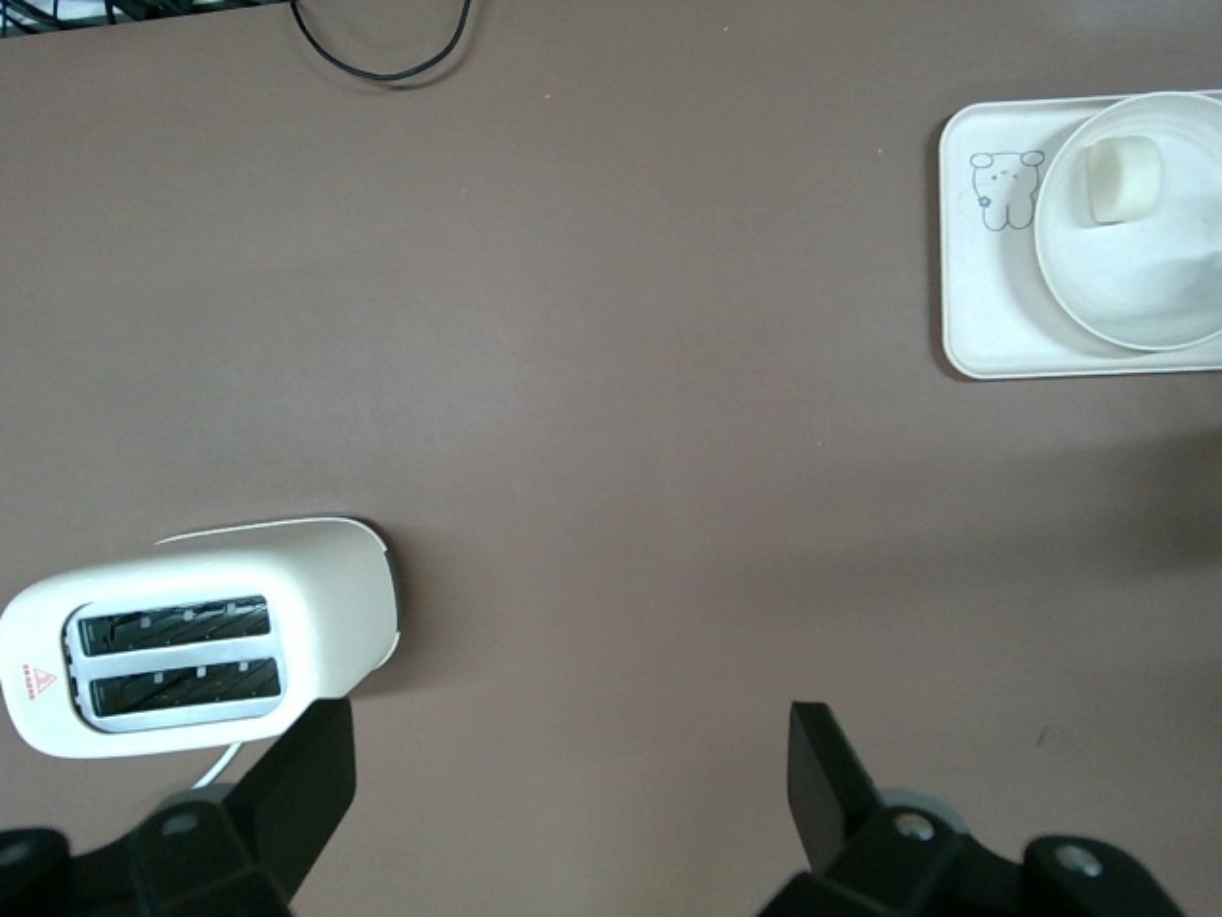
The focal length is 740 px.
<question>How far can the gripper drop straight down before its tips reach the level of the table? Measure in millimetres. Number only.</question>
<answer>464</answer>
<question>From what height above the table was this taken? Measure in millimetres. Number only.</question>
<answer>624</answer>
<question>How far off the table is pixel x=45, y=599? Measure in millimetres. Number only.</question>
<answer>147</answer>
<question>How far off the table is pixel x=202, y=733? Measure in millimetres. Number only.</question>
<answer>141</answer>
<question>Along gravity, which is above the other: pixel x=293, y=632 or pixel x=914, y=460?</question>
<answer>pixel x=293, y=632</answer>
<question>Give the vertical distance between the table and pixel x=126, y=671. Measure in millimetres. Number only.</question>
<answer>131</answer>
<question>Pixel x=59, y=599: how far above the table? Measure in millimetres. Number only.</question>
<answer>146</answer>
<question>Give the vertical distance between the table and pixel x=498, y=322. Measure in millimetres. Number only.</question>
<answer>0</answer>
